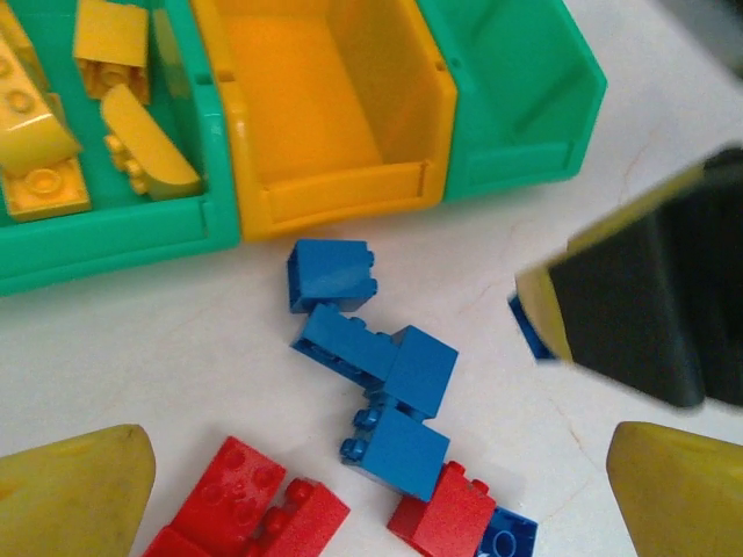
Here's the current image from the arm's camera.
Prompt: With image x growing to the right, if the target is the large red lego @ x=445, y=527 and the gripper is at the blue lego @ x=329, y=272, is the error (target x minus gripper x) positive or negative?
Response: Positive

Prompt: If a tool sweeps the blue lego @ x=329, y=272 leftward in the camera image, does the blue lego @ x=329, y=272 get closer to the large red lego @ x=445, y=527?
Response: No

